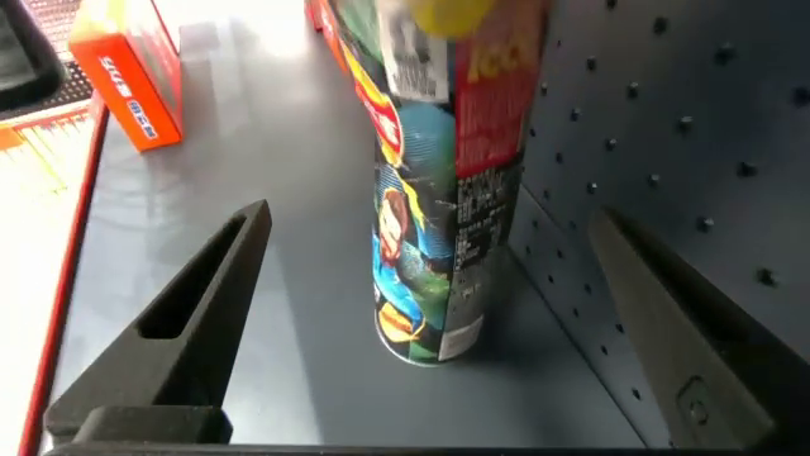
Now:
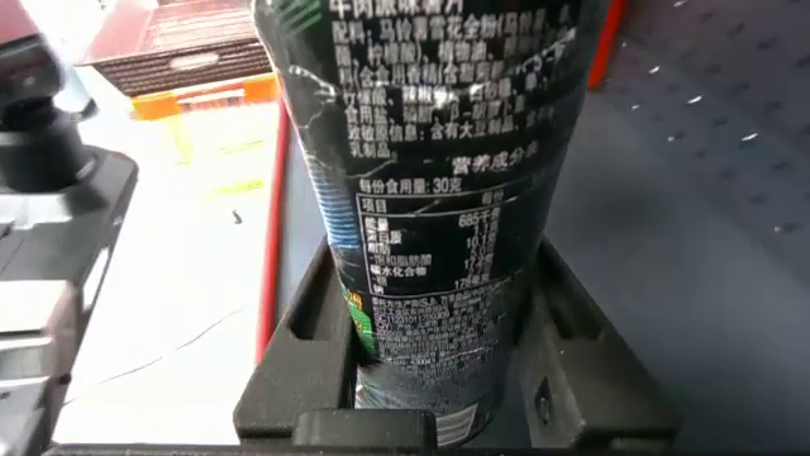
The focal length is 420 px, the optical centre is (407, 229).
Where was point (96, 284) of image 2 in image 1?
out of view
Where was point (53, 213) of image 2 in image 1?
out of view
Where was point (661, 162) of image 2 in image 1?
hidden
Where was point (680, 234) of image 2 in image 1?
hidden
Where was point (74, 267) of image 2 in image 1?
out of view
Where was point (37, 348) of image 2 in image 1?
out of view
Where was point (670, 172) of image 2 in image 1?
hidden
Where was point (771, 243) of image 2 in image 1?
hidden
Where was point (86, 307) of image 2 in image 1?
out of view
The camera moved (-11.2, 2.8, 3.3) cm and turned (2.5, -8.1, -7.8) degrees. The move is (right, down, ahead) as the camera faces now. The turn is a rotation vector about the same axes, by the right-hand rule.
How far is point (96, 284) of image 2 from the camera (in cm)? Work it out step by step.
Match in image 1: out of view, so can't triangulate
Depth ≈ 39.7 cm
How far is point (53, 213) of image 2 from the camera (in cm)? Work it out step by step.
Match in image 1: out of view, so can't triangulate
Depth ≈ 41.4 cm
